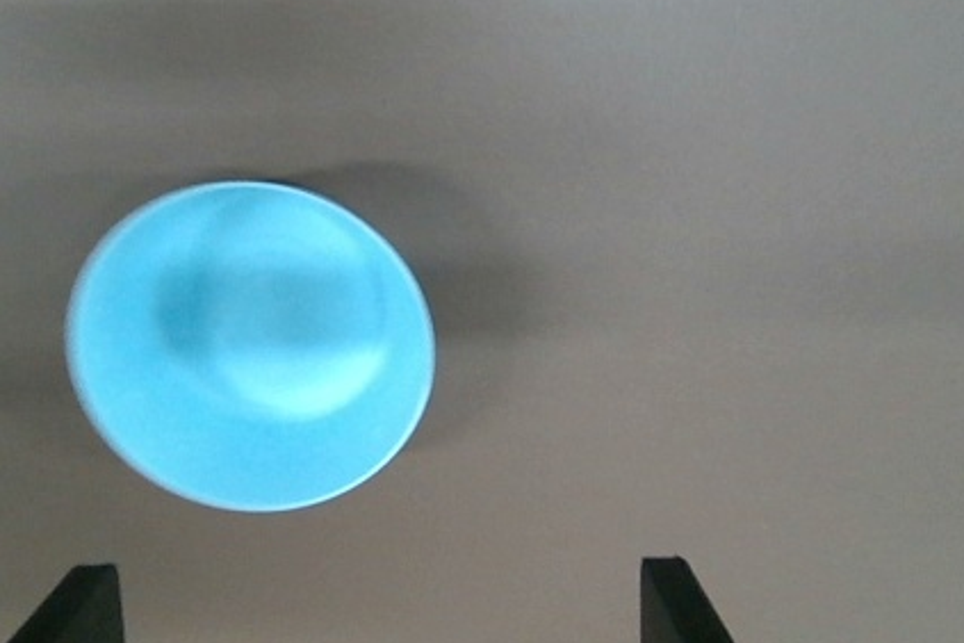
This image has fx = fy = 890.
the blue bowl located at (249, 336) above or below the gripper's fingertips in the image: above
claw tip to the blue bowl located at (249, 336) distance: 7.6 inches
